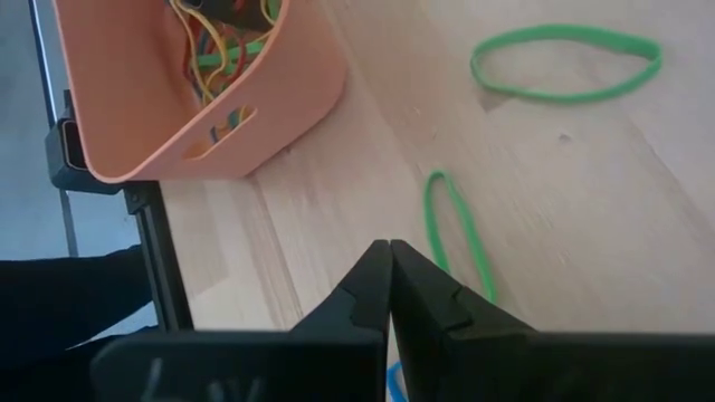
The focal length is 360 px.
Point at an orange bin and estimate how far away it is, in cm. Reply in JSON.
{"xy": [145, 123], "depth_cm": 23.5}
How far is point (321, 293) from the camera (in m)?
0.207
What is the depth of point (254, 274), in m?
0.232
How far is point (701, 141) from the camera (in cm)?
13.9
